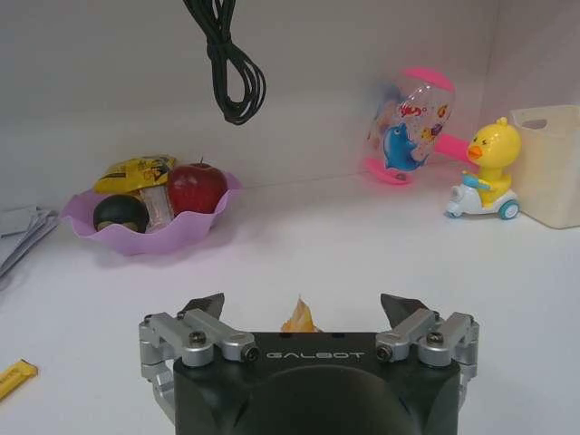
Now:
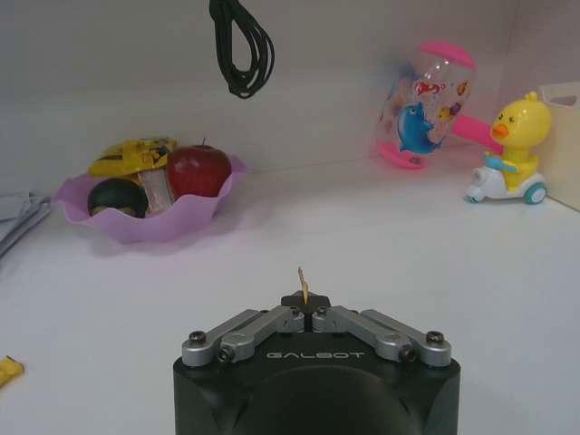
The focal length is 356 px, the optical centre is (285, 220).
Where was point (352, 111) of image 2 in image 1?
[342, 131]
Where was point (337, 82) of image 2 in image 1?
[327, 103]
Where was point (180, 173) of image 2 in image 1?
[180, 190]
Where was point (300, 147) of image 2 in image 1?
[292, 164]
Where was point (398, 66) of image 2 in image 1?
[384, 89]
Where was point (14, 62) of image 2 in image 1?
[25, 87]
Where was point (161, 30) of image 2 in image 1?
[163, 57]
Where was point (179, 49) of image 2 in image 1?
[179, 74]
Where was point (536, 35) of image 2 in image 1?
[510, 62]
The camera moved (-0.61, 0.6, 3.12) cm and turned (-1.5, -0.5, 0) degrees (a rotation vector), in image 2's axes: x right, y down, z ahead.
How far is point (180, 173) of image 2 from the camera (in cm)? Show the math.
Same point in image 1: (180, 190)
Lens distortion: small
With the camera's turn undone = (180, 190) rotated by (1.5, 0.5, 0) degrees = (183, 181)
Parallax in y = 181 - 173 = 8 px, too small to triangulate
Depth by eye ≈ 40.9 cm
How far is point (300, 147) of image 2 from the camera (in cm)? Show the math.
Same point in image 1: (292, 164)
Lens distortion: small
With the camera's turn undone = (292, 164) rotated by (1.5, 0.5, 0) degrees = (295, 154)
Parallax in y = 154 - 147 = 7 px, too small to triangulate
Depth by eye ≈ 56.6 cm
